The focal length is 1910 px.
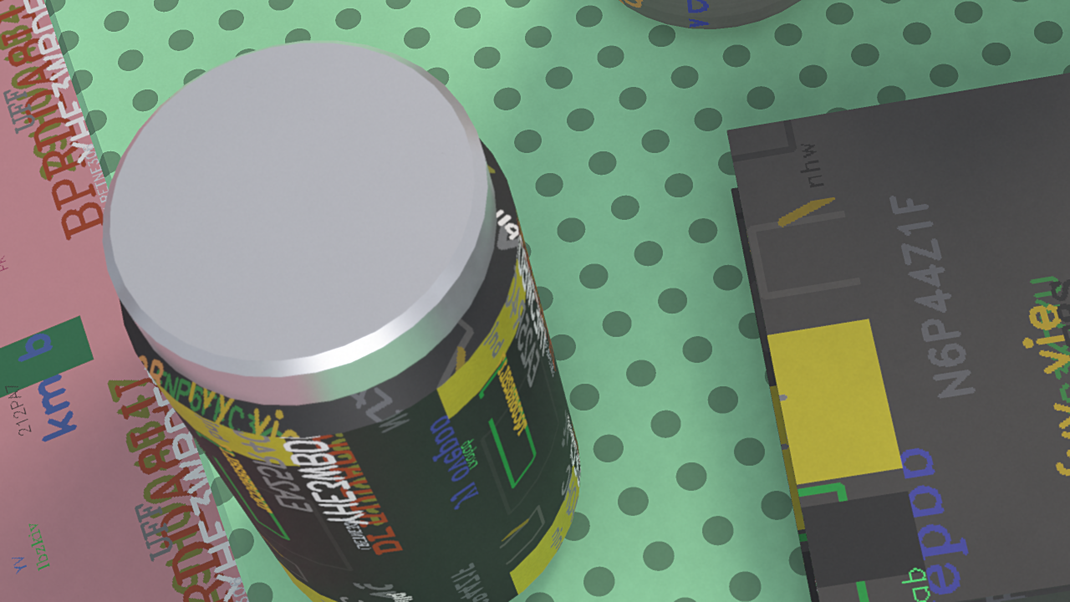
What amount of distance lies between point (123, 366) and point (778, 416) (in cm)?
95.5

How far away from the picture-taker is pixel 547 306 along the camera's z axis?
1.529ft

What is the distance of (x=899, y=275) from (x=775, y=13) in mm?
95

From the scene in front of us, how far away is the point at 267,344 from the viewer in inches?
12.55

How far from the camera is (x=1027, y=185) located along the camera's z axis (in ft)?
1.42

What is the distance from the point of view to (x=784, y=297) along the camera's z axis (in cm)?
42.8

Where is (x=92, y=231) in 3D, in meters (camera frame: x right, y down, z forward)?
(-0.322, -0.051, 1.391)

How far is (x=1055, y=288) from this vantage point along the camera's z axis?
1.380 feet

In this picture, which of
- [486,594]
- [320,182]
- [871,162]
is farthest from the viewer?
[871,162]

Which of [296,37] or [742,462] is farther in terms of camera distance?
[296,37]

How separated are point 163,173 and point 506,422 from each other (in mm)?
80

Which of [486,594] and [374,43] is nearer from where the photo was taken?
[486,594]

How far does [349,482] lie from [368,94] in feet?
0.23

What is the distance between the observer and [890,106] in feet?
1.47

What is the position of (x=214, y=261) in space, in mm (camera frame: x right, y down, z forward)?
(-55, -7, 328)

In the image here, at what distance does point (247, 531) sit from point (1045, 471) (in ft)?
0.59

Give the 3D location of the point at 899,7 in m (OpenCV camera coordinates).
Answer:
(0.094, -0.076, 0.495)

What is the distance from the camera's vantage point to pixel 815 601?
16.58 inches

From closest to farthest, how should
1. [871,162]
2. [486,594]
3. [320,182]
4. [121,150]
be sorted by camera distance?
[320,182] < [486,594] < [871,162] < [121,150]

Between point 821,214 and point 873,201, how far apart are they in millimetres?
12

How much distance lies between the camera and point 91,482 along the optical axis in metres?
1.29

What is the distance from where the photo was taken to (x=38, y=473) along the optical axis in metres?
1.30

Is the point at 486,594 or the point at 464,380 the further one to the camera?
the point at 486,594
